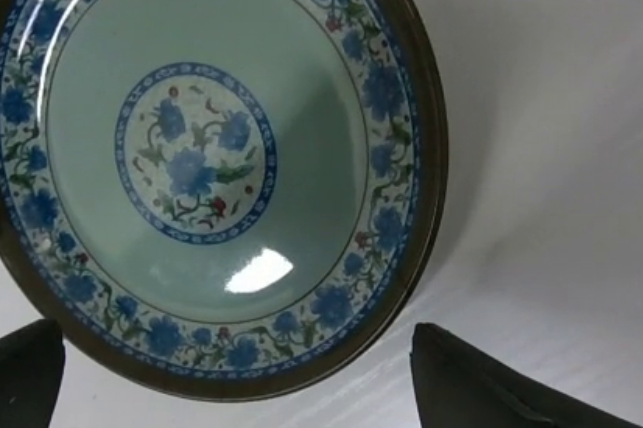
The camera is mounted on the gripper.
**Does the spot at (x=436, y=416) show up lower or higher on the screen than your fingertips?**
Lower.

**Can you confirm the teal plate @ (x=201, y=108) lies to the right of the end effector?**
No.

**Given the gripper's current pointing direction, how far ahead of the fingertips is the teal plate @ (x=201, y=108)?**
2.4 inches.

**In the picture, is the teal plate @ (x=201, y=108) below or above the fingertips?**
Above.

